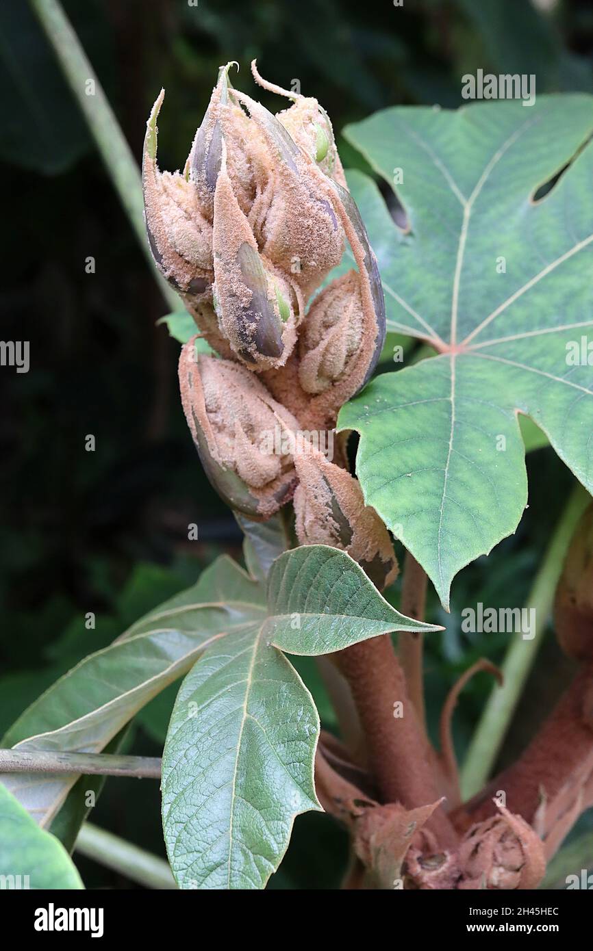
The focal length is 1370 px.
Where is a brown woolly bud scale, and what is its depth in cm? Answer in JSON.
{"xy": [248, 288], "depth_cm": 41.9}
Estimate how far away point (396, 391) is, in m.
0.474
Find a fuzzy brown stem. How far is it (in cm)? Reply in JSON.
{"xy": [392, 729], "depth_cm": 49.0}
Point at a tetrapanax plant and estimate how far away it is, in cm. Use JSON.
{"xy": [293, 395], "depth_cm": 45.3}
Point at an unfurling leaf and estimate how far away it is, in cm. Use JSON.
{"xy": [339, 516], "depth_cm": 43.8}
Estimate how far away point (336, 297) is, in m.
0.445
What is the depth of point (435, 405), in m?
0.476
